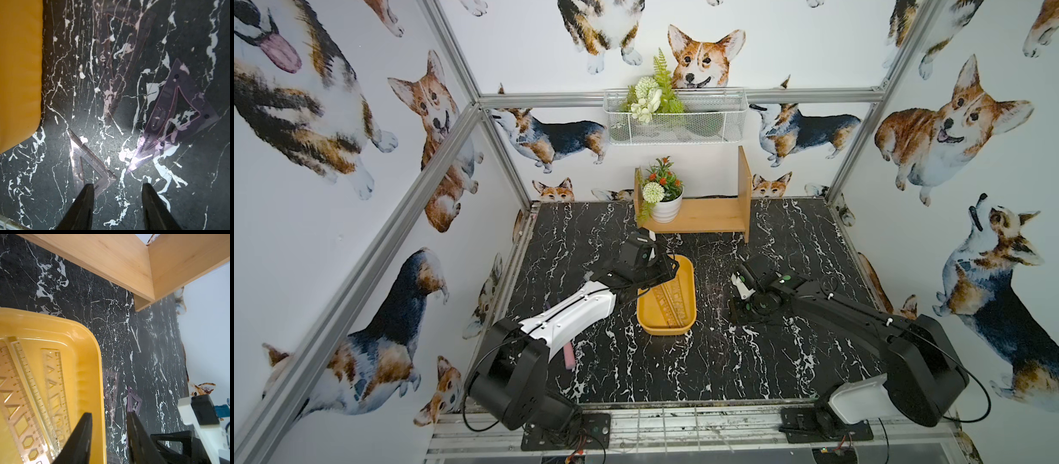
Prompt: what correction lines the end effector up with the set squares located at <192, 94>? horizontal and vertical
[centimetres]
Response: 7.2 cm right; 5.0 cm up

Prompt: Is the separation between the box located at <15, 59> and the tool tip below 20 cm? Write 1 for yes and 0 for no.
Response: 1

Prompt: Quick check: fingertips to the set squares located at <192, 94>, along the approach axis, how far? [centimetres]
Response: Approx. 6.0 cm

